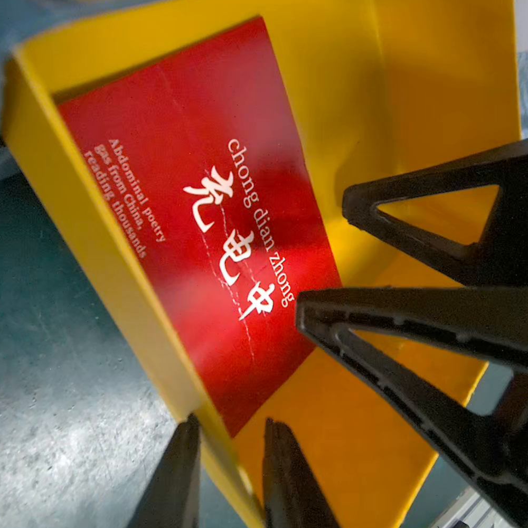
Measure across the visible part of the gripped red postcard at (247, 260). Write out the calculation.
True span: about 14.0 cm
Opposite edges: (159, 61), (295, 369)
Span in the image = sqrt((295 - 159)^2 + (369 - 61)^2) = 337 px
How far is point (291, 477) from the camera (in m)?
0.073
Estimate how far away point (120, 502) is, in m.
0.192
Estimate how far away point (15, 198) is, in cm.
16.0
